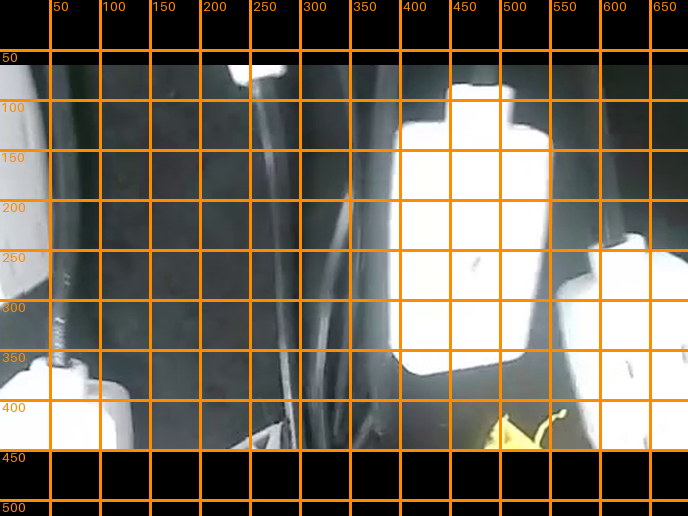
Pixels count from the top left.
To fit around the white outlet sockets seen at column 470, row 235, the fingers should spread 3.1 centimetres.
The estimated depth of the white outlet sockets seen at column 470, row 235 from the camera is 12.7 centimetres.
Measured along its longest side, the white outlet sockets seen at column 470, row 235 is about 5.6 centimetres.
